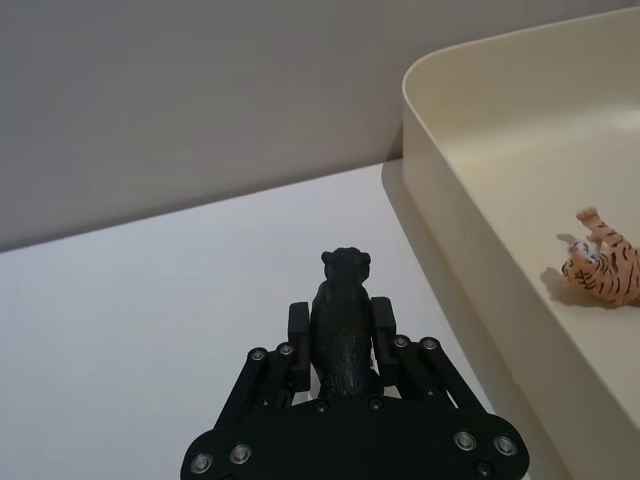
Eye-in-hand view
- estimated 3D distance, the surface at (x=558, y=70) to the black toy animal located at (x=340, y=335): 260 mm.
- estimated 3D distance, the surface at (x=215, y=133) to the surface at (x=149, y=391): 175 mm.
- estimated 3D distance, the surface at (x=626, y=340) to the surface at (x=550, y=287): 48 mm.
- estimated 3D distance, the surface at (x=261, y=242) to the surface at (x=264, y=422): 181 mm.
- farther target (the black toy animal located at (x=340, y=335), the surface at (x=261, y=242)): The surface at (x=261, y=242).
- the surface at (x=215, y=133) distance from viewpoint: 280 mm.
